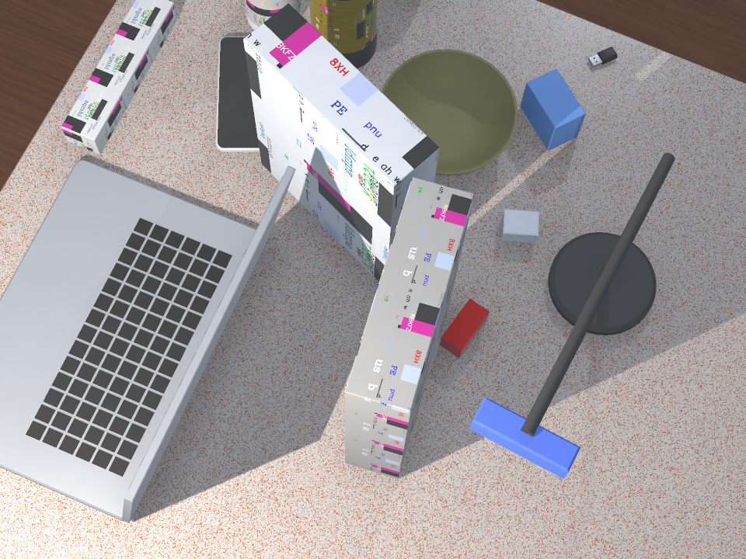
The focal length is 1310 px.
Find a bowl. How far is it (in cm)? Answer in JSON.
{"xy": [456, 106], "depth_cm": 149.5}
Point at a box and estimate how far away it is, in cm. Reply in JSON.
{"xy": [552, 109], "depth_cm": 143.5}
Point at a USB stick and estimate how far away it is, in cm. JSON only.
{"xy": [603, 57], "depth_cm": 151.5}
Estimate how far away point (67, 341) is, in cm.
138.4
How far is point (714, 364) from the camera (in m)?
1.400
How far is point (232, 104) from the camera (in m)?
1.486
